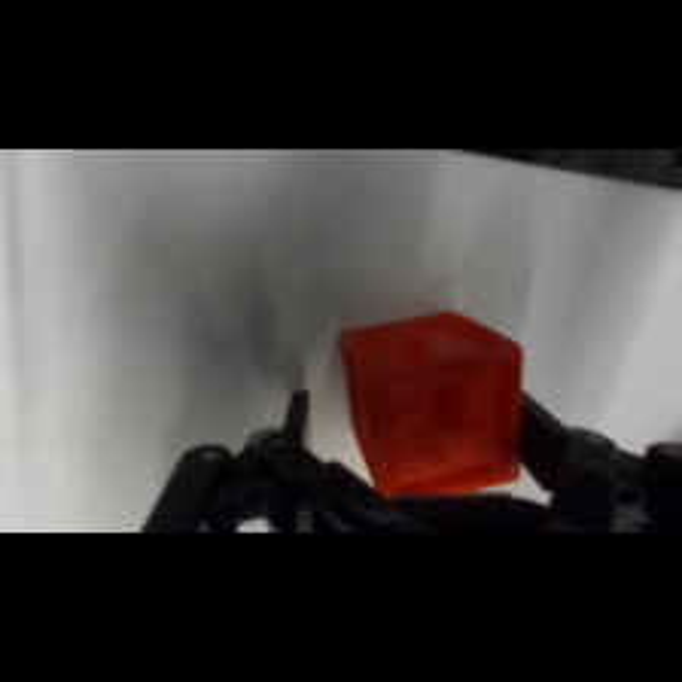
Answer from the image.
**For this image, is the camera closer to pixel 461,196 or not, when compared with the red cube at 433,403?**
No

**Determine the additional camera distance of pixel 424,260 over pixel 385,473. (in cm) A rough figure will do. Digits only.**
4

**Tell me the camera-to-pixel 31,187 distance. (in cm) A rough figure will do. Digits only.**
13

